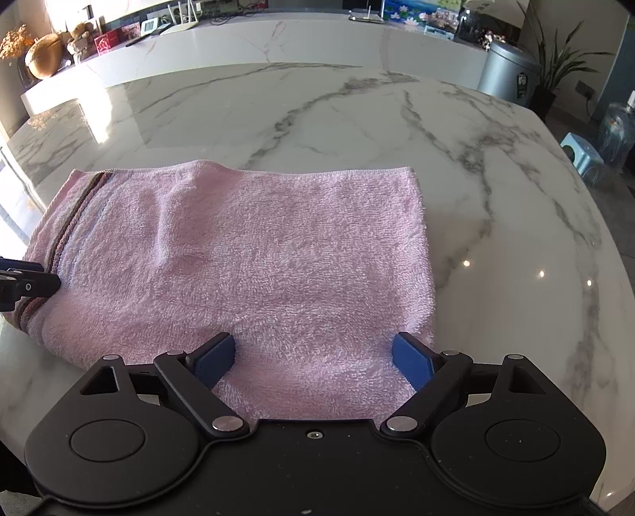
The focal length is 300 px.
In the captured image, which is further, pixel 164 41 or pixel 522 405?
pixel 164 41

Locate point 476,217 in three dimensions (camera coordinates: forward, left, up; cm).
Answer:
(22.4, -13.6, 4.3)

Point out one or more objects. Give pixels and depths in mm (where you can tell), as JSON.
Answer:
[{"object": "plant", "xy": [556, 68]}, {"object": "table", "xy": [496, 179], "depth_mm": 255}, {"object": "grey bin", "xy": [504, 72], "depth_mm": 855}]

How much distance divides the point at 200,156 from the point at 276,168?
0.265 ft

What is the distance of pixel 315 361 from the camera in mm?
145

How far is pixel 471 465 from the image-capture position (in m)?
0.04

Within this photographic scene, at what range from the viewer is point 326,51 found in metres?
1.14

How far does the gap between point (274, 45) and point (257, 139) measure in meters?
1.28

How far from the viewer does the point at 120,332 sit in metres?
0.14

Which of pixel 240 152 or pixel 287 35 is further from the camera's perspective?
pixel 287 35

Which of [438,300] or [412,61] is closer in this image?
[438,300]

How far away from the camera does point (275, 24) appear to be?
1.03m

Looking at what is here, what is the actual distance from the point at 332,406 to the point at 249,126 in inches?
10.96

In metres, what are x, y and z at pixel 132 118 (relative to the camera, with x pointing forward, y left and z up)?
(0.317, 0.257, 0.209)

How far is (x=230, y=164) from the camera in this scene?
250mm

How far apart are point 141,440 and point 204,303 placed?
0.12m

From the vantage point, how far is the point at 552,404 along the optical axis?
2.01 inches

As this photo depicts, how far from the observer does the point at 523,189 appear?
25.0 cm
